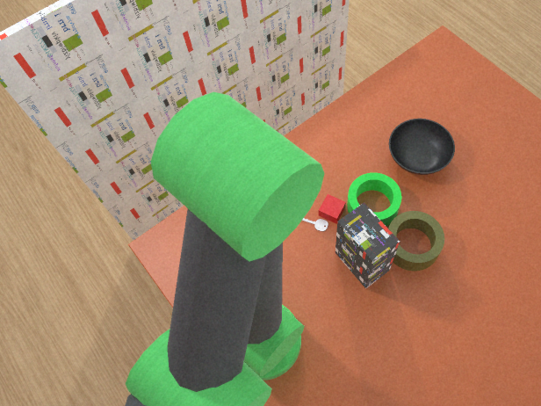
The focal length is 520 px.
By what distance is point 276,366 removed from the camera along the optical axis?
937 mm

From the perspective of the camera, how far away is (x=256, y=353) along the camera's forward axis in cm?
82.8

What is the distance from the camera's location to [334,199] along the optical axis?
1084 millimetres

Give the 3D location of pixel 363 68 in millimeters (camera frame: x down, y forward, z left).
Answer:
(-557, 2133, -384)

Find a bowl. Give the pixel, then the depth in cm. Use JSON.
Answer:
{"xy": [421, 146], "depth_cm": 115.0}

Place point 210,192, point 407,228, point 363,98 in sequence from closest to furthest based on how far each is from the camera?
point 210,192
point 407,228
point 363,98

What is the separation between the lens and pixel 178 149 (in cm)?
45.5

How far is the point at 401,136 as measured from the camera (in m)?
1.149

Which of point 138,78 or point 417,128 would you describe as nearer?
point 417,128

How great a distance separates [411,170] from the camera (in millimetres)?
1078

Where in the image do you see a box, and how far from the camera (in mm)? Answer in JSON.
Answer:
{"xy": [365, 244], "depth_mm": 897}

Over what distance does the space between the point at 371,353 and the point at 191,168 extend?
25.81 inches

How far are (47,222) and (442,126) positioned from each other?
4.782ft

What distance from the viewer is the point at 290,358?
0.941 m

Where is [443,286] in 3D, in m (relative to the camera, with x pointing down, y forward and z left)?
(0.165, 1.009, -0.340)

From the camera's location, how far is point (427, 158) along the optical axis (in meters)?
1.135

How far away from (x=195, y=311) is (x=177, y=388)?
9.5 centimetres

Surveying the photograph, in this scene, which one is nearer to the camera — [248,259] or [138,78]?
[248,259]

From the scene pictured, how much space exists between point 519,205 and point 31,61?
105.1 cm
